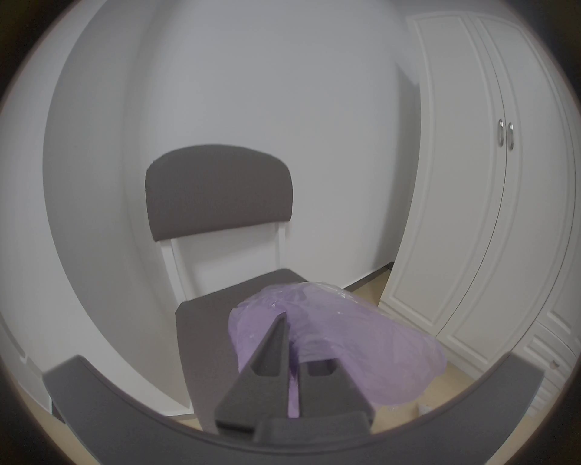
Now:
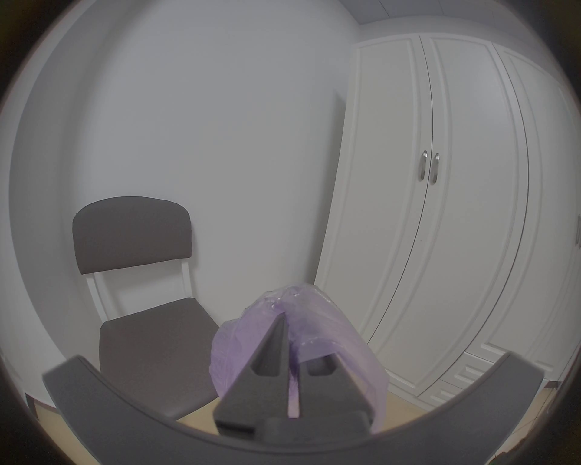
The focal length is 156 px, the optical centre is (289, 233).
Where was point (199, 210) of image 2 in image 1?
[296, 170]
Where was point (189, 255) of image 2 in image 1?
[288, 218]
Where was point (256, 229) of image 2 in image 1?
[345, 196]
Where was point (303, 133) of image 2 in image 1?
[379, 100]
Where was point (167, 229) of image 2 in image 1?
[269, 186]
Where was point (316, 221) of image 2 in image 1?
[390, 193]
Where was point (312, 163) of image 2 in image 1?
[387, 131]
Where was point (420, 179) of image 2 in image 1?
[500, 145]
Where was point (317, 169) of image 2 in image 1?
[391, 137]
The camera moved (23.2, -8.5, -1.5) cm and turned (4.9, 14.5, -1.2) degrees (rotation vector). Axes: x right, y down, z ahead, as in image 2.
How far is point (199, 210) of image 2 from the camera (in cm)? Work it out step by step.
Match in image 1: (296, 170)
Lens distortion: too large to triangulate
Depth ≈ 52.6 cm
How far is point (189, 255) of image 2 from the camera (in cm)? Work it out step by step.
Match in image 1: (288, 218)
Lens distortion: too large to triangulate
Depth ≈ 49.4 cm
